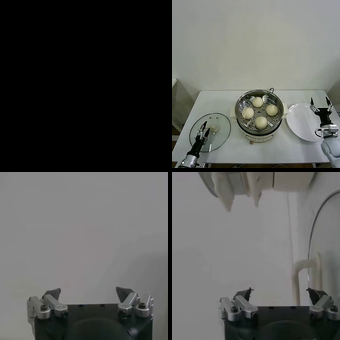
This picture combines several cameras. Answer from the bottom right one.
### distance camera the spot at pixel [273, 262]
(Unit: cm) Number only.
63.3

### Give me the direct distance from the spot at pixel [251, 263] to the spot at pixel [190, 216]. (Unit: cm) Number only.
30.2

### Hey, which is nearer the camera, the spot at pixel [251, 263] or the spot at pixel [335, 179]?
spot at pixel [335, 179]

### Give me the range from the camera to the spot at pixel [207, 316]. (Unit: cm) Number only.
58.0

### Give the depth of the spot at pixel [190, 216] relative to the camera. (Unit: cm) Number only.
62.6

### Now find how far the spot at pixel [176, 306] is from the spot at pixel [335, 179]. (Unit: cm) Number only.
62.3

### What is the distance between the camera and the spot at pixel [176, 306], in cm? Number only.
57.9

